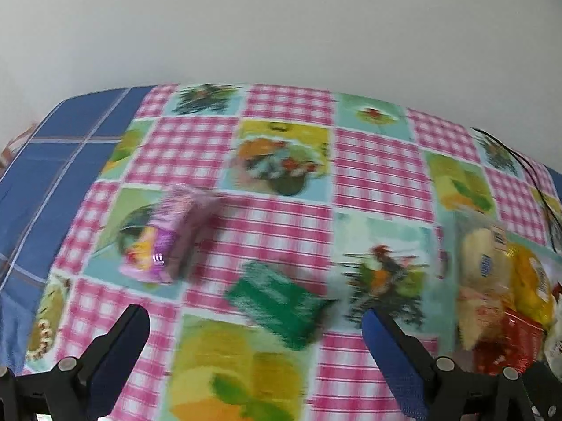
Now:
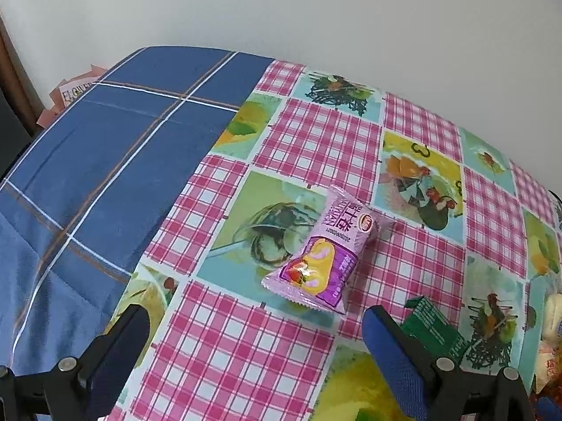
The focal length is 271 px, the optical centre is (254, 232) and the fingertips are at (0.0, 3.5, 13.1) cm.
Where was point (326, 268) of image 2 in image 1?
[149, 248]
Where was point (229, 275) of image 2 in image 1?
[103, 269]
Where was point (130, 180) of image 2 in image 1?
[46, 216]
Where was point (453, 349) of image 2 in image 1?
[298, 307]
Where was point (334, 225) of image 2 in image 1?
[159, 213]
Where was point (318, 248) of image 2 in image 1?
[145, 234]
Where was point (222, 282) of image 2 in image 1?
[99, 275]
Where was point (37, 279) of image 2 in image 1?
out of view
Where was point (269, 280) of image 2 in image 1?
[122, 267]
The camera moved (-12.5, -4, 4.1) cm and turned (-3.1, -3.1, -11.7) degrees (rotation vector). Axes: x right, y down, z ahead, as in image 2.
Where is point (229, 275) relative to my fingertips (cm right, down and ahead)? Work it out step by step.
Match in image 1: (103, 269)
Lens distortion: too large to triangulate
Depth by eye ~ 21.4 cm
Right of the camera = (x - centre x) * depth / focal length = (229 - 254) * 21.4 / 271 = -2.0 cm
Down from the camera = (y - centre y) * depth / focal length = (275 - 232) * 21.4 / 271 = 3.4 cm
From the fingertips = (right, down, depth) - fingertips = (-2.0, 3.4, 21.4) - (0.0, 3.5, 13.1) = (-2.0, -0.1, 8.3) cm
If I closed now, would that point be between the fingertips? no
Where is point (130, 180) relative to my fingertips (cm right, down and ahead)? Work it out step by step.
Match in image 1: (46, 216)
Lens distortion: too large to triangulate
Depth by eye ~ 25.8 cm
Right of the camera ~ -12.9 cm
Down from the camera ~ -5.4 cm
From the fingertips = (right, down, depth) - fingertips = (-12.9, -5.4, 25.8) - (0.0, 3.5, 13.1) = (-12.9, -8.9, 12.7) cm
If I closed now, would that point be between the fingertips? no
